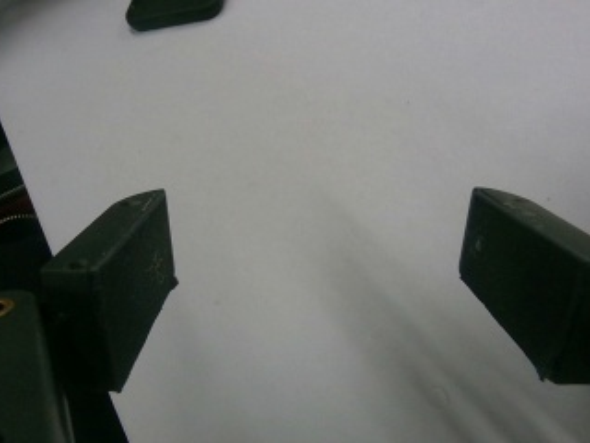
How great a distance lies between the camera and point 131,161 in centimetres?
23.1

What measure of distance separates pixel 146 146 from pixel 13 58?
0.202 m

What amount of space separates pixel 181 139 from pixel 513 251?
0.189 m

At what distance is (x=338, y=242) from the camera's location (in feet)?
0.564

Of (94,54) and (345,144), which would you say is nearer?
(345,144)

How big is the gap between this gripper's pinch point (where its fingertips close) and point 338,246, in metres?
0.060

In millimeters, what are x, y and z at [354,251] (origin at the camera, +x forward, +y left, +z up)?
(168, -25, -13)

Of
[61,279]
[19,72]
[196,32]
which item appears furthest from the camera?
[19,72]

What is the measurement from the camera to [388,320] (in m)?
0.151

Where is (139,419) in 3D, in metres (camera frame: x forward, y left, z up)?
(0.154, 0.061, -0.077)

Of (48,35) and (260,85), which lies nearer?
(260,85)

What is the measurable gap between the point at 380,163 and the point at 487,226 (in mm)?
97

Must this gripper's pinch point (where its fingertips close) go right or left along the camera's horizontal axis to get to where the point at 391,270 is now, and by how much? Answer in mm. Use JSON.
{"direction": "right", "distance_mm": 31}

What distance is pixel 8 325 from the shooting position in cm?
6.1

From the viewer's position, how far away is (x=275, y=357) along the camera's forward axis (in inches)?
6.06

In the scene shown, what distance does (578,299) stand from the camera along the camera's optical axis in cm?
7.2

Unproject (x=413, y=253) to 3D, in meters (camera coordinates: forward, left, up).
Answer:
(0.161, -0.048, -0.013)

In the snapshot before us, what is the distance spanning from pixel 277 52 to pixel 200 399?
19.9 centimetres

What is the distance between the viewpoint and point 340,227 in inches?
6.91

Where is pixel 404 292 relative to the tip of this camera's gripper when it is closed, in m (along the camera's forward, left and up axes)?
(0.042, -0.035, -0.021)

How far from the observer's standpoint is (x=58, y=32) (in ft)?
1.093

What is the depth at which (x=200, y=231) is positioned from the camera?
0.193 meters

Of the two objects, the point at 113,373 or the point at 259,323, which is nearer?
the point at 113,373

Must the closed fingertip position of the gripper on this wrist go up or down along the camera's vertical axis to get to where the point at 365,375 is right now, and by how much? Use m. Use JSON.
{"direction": "down", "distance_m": 0.048}

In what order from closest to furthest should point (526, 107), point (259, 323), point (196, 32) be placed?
point (259, 323), point (526, 107), point (196, 32)

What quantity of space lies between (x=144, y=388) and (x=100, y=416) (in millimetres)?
19

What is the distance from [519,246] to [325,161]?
0.120m
